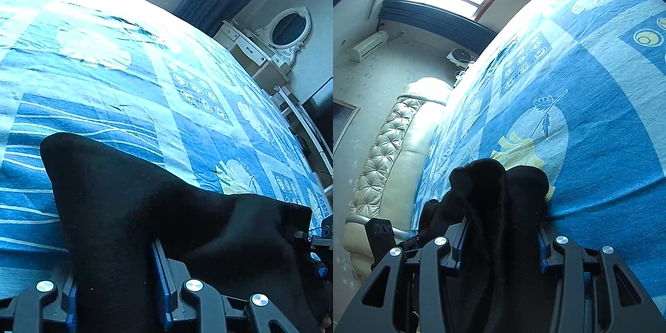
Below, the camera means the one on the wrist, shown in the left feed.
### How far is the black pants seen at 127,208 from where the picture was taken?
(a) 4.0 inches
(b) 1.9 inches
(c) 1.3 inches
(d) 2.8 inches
a

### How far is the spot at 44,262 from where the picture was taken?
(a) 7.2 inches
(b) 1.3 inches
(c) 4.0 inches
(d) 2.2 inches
c

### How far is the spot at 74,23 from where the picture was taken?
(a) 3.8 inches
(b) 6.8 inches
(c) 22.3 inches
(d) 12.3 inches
d

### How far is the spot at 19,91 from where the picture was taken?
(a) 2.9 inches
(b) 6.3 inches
b

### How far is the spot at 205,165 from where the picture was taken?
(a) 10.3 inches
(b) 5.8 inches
a

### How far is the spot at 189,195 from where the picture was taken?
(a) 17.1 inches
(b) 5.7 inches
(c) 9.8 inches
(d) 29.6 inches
b

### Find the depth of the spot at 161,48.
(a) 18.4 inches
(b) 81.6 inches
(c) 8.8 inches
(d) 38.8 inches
a

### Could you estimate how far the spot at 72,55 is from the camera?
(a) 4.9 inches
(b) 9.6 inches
b

